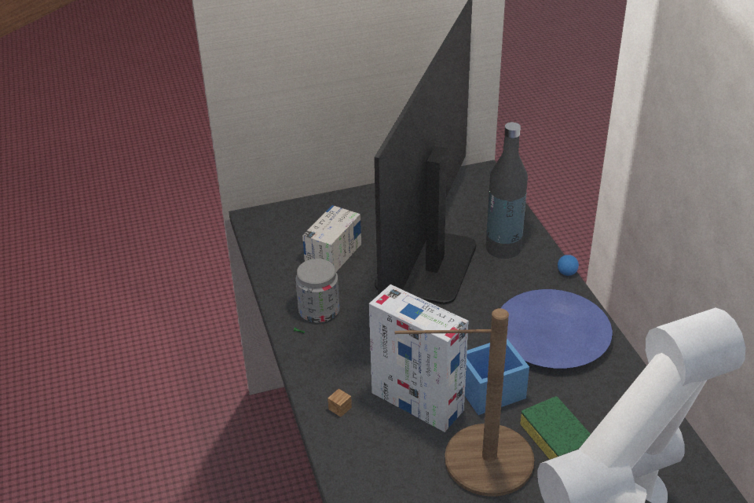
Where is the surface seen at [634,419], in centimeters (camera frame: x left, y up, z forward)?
(-33.0, -21.5, 127.8)

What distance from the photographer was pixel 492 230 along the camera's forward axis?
2073mm

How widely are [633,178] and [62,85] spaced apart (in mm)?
2521

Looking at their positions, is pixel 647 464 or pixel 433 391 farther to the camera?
pixel 433 391

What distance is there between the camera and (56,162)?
140.15 inches

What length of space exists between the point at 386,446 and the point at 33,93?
2805 mm

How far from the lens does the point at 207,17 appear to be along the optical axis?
78.27 inches

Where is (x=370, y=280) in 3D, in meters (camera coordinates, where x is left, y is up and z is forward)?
(0.014, -0.061, 2.053)

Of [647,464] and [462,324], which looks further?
[462,324]

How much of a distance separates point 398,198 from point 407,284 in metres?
0.328

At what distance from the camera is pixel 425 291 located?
2009 mm

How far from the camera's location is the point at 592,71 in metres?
4.004

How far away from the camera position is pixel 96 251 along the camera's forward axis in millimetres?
3153

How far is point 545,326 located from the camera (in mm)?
1930

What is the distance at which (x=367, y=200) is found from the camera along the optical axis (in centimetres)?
227.5

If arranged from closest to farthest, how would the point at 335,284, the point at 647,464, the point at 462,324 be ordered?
the point at 647,464
the point at 462,324
the point at 335,284

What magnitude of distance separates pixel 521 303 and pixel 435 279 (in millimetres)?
187

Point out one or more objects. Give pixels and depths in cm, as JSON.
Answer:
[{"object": "box", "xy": [333, 236], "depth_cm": 203.7}, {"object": "jar", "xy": [317, 290], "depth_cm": 190.1}]
